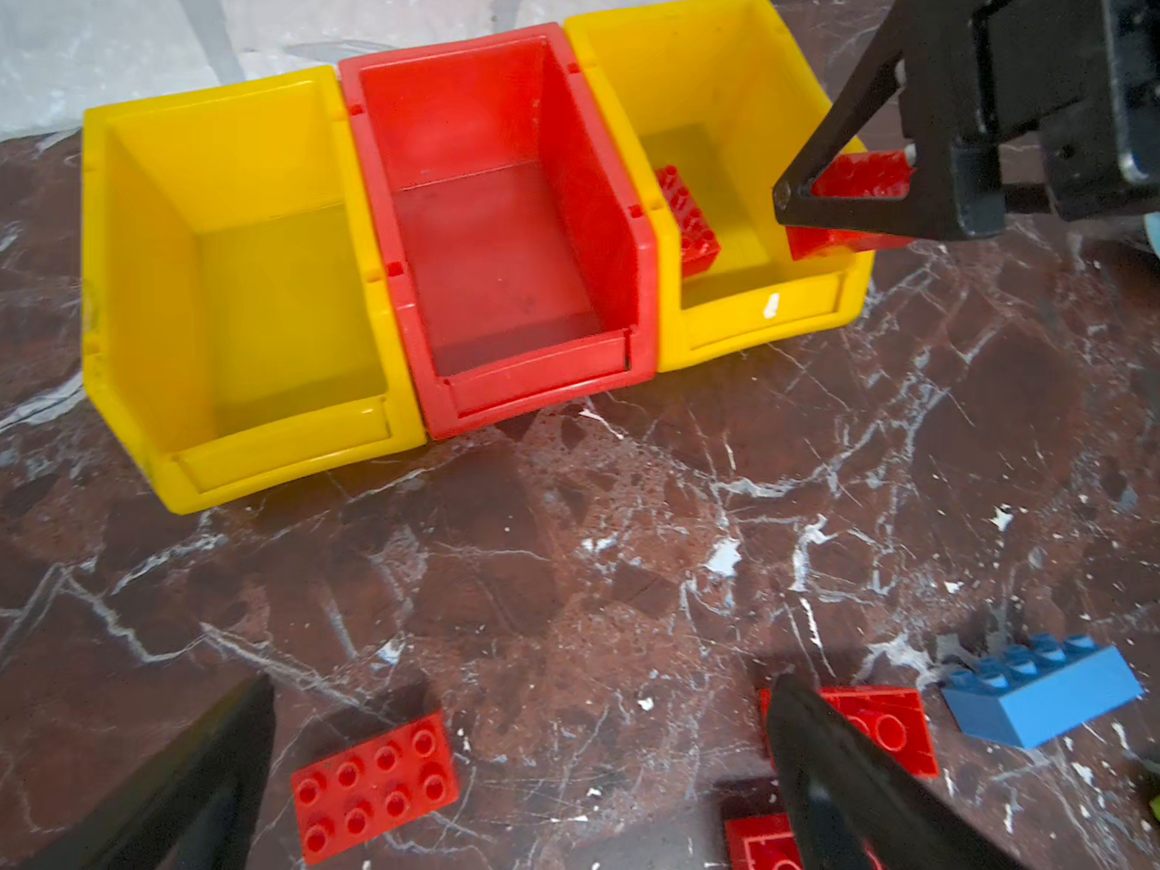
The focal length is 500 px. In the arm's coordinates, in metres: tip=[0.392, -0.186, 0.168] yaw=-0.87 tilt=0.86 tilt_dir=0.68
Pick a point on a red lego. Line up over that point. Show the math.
Red lego: at (381, 784)
Spot straight below the gripper: (506, 669)
Offset right in the picture ≈ -0.052 m
Offset up in the picture ≈ -0.040 m
Picture right, in the arm's axes = (cos(yaw), sin(yaw)) = (cos(-0.87), sin(-0.87)) = (0.645, -0.764)
Picture up, in the arm's axes = (-sin(yaw), cos(yaw)) = (0.764, 0.645)
Move = offset right × picture right + offset up × picture up = -0.052 × (0.645, -0.764) + (-0.040) × (0.764, 0.645) = (-0.064, 0.014) m
New position = tip + move = (0.392, -0.186) + (-0.064, 0.014) = (0.328, -0.172) m
Length of the move = √((-0.064)² + 0.014²) = 0.066 m
Lined up before moving (within 0.02 m)? 0.066 ≥ 0.02, so no
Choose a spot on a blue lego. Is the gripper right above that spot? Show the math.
Blue lego: at (1021, 700)
Spot straight below the gripper: (506, 669)
Offset right in the picture ≈ 0.221 m
Offset up in the picture ≈ -0.012 m
Picture right, in the arm's axes = (cos(yaw), sin(yaw)) = (cos(-0.87), sin(-0.87)) = (0.645, -0.764)
Picture up, in the arm's axes = (-sin(yaw), cos(yaw)) = (0.764, 0.645)
Move = offset right × picture right + offset up × picture up = 0.221 × (0.645, -0.764) + (-0.012) × (0.764, 0.645) = (0.133, -0.177) m
New position = tip + move = (0.392, -0.186) + (0.133, -0.177) = (0.525, -0.363) m
Length of the move = √(0.133² + (-0.177)²) = 0.221 m
Lined up (within 0.02 m)? 0.221 ≥ 0.02, so no
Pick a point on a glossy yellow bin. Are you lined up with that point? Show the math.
Glossy yellow bin: at (247, 369)
Spot straight below the gripper: (506, 669)
Offset right in the picture ≈ -0.146 m
Offset up in the picture ≈ 0.145 m
Picture right, in the arm's axes = (cos(yaw), sin(yaw)) = (cos(-0.87), sin(-0.87)) = (0.645, -0.764)
Picture up, in the arm's axes = (-sin(yaw), cos(yaw)) = (0.764, 0.645)
Move = offset right × picture right + offset up × picture up = -0.146 × (0.645, -0.764) + 0.145 × (0.764, 0.645) = (0.017, 0.205) m
New position = tip + move = (0.392, -0.186) + (0.017, 0.205) = (0.409, 0.019) m
Length of the move = √(0.017² + 0.205²) = 0.206 m
Lined up (within 0.02 m)? 0.206 ≥ 0.02, so no
